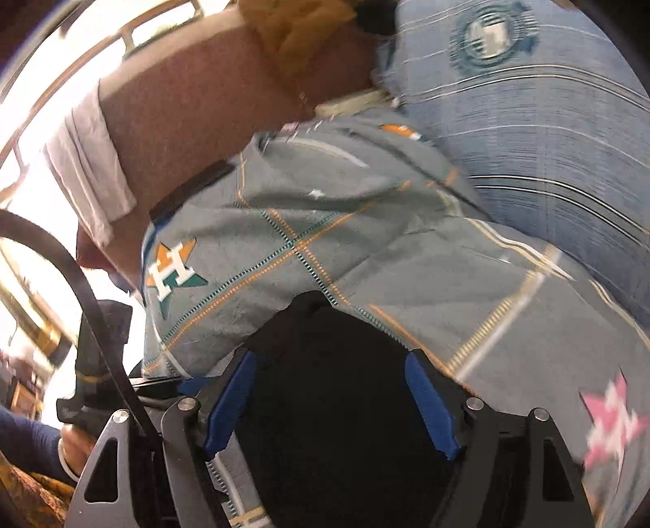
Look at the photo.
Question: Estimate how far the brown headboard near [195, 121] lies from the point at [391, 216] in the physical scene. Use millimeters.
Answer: 404 millimetres.

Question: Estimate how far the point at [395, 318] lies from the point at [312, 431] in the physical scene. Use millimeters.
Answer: 131 millimetres.

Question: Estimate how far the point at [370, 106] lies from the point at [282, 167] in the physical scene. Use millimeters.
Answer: 264 millimetres.

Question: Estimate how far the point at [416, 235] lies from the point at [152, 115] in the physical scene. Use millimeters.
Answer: 529 millimetres.

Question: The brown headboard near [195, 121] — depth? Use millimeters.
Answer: 353 millimetres.

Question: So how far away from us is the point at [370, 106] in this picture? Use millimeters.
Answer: 396 millimetres.

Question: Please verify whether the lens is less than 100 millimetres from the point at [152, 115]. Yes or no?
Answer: No.

